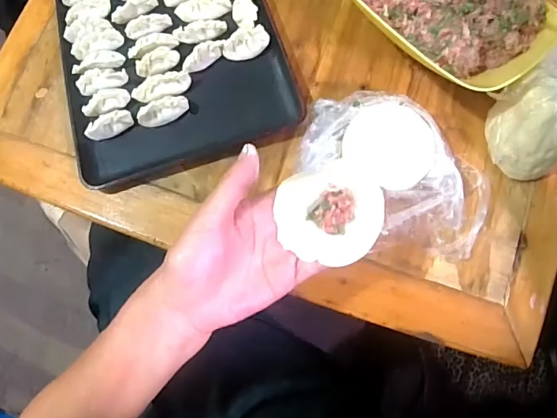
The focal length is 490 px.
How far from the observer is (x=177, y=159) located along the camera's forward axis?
45.5 centimetres

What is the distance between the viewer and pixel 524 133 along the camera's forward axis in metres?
0.405

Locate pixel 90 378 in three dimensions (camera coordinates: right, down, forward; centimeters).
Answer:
(-13.7, 12.3, 31.9)

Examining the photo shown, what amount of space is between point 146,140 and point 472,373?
0.876m

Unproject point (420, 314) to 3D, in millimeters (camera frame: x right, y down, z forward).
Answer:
(132, 98, 429)

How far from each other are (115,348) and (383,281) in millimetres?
245

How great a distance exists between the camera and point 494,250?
44.1cm

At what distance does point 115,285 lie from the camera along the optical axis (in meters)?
0.448

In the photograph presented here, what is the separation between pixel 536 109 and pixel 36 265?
1121 millimetres

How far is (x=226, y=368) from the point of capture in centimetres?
44.6

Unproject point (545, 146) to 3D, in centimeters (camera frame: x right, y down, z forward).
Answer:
(25.0, -5.9, 40.2)

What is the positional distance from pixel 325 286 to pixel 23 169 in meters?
0.334

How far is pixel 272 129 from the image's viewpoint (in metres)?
0.456

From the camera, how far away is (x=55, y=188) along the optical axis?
0.459 meters

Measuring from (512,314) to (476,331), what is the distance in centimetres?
4.3

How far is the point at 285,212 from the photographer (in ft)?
1.108

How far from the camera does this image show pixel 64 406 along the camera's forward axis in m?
0.316

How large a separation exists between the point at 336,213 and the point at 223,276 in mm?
88
